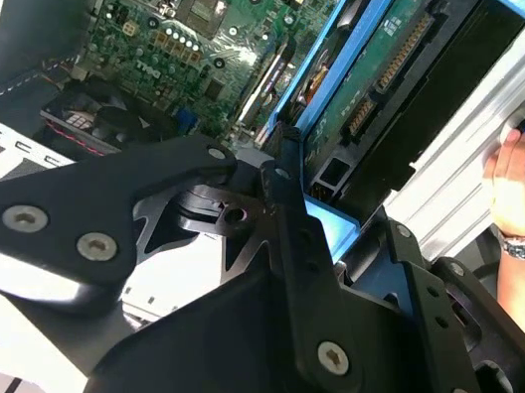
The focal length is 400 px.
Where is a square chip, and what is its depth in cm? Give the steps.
Position in the image: (203, 8)
Endpoints: (182, 0), (222, 20)
Size in pixels = √((222 − 182)² + (20 − 0)²) = 45 px
Real size ≈ 4.1 cm
Depth = focal length × real size / size in pixels = 400 × 4.1 / 45 = 36.4 cm
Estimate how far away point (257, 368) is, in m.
0.064
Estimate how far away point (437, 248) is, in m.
0.565
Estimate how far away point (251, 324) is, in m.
0.071
